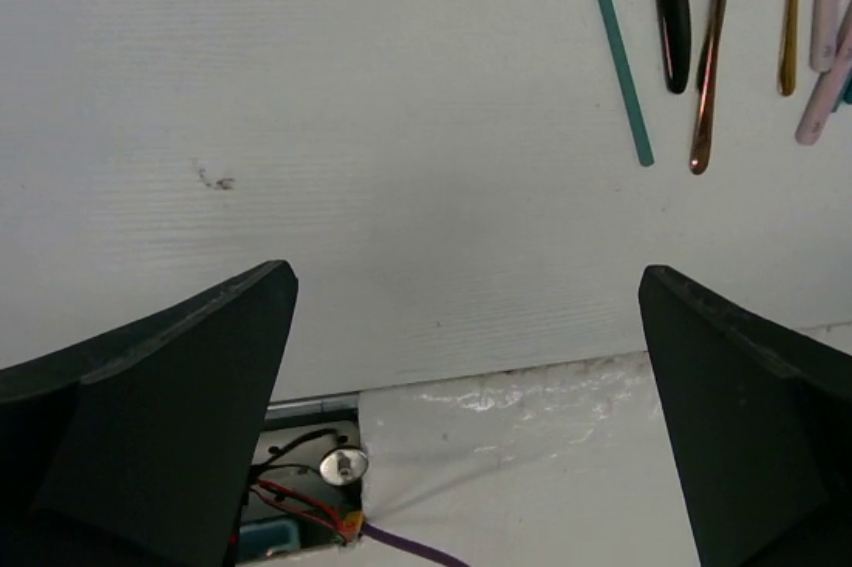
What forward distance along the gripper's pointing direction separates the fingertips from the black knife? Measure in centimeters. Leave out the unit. 19.6
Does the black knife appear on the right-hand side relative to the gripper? Yes
